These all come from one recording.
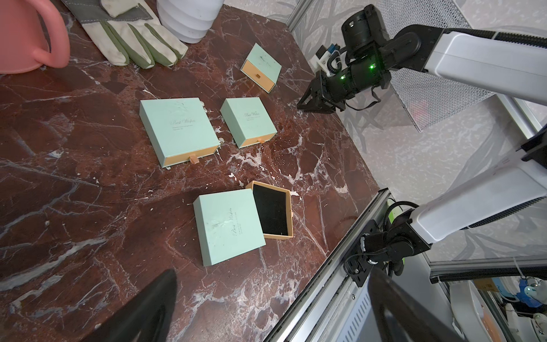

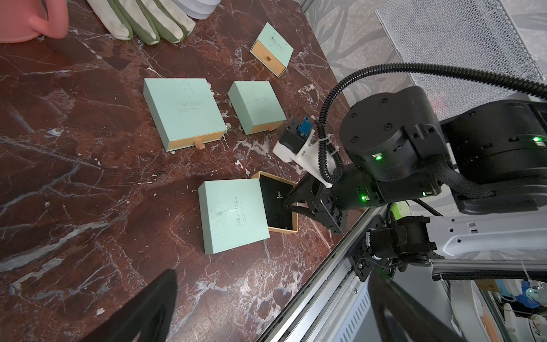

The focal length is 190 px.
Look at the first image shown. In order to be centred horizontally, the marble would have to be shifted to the right.
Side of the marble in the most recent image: left.
